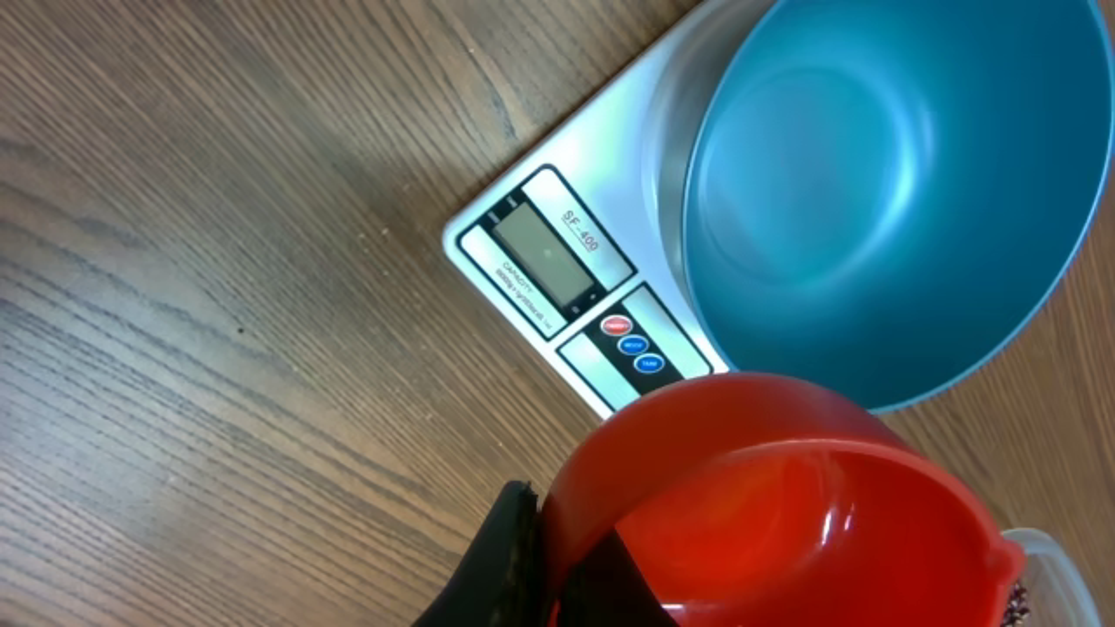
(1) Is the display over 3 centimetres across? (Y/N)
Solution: N
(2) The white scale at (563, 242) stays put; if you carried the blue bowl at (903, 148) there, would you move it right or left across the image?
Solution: left
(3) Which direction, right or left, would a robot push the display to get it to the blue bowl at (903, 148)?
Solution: right
